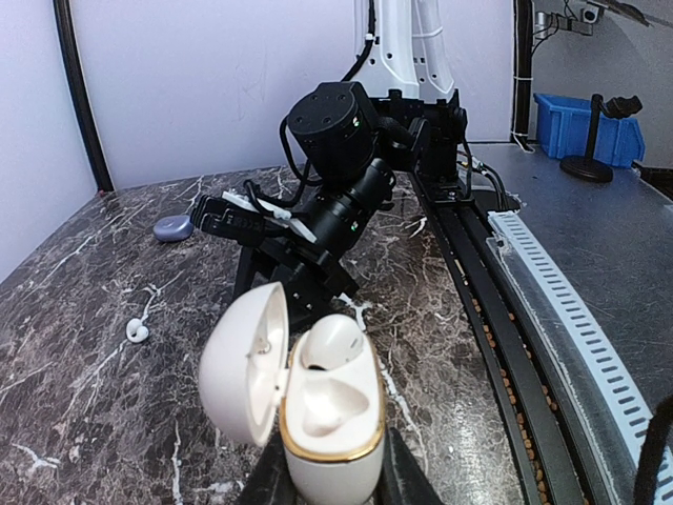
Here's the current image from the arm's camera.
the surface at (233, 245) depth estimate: 460 mm
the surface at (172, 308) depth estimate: 360 mm
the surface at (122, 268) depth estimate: 442 mm
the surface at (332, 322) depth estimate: 92 mm
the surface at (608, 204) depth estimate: 450 mm
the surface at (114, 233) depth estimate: 543 mm
